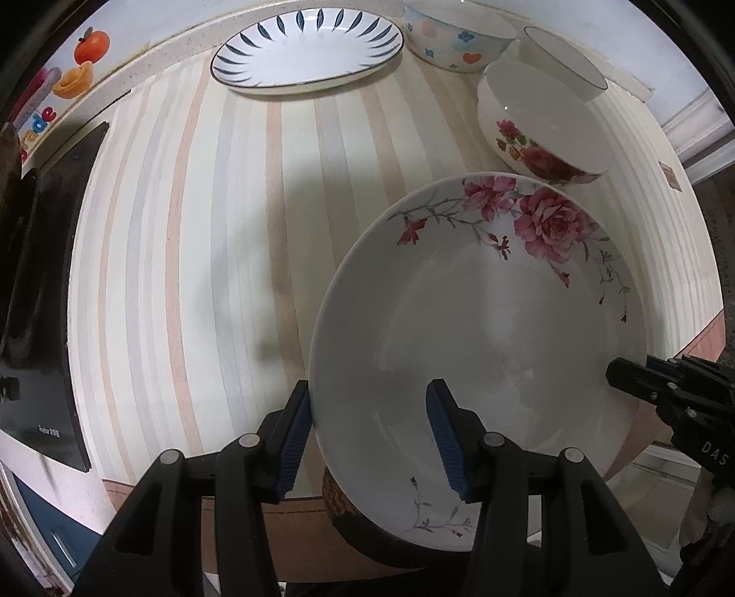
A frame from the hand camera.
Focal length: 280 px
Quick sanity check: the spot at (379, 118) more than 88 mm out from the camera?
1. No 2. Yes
2

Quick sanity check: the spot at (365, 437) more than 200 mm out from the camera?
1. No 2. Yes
1

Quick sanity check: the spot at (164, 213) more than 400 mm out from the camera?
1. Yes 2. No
2

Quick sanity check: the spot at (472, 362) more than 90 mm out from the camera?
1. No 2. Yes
2

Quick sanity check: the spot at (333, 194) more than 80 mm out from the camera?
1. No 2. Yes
2

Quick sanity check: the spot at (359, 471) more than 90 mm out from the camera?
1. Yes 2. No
1

